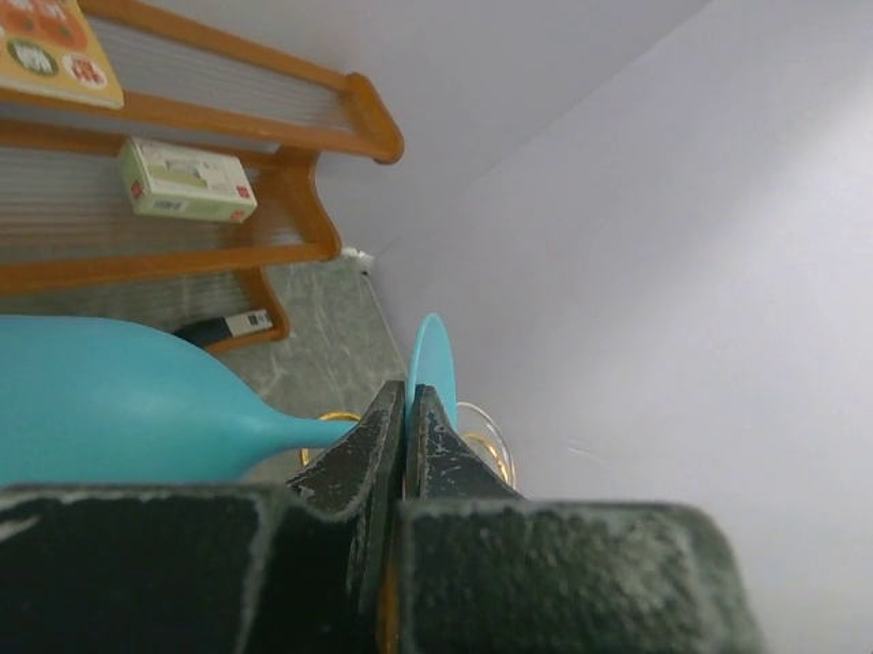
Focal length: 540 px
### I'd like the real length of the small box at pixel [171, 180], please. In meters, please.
0.114m

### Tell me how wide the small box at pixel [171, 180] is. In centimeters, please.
6.4cm

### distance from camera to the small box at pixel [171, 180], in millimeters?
456mm

